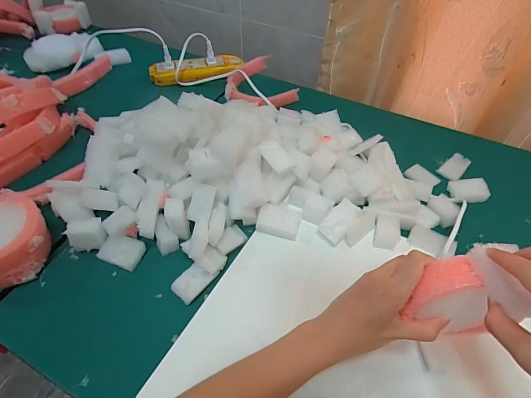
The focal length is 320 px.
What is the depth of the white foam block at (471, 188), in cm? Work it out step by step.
Edge pixels: (449, 192), (489, 188)
Physical span ~ 5.8 cm
Span in the image = sqrt((489 - 449)**2 + (192 - 188)**2) = 40 px
Distance from the camera = focal length * physical span / span in the image = 320 * 5.8 / 40 = 46.4 cm
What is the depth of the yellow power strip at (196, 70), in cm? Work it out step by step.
Edge pixels: (149, 74), (244, 62)
Physical span ~ 19.0 cm
Span in the image = sqrt((244 - 149)**2 + (74 - 62)**2) = 96 px
Distance from the camera = focal length * physical span / span in the image = 320 * 19.0 / 96 = 63.3 cm
